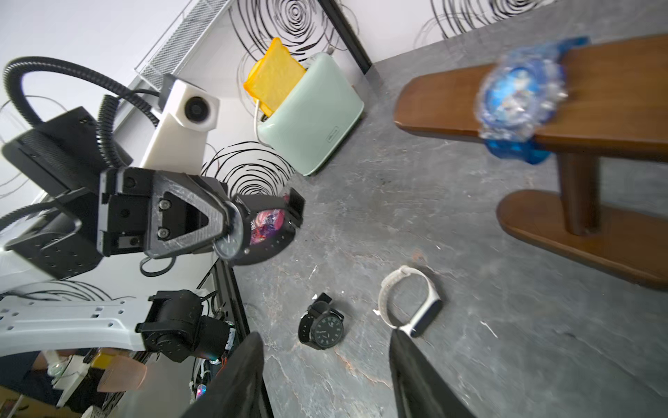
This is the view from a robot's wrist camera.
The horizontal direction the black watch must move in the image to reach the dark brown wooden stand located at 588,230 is right.
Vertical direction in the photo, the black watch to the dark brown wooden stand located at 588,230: up.
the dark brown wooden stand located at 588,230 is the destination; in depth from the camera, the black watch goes closer
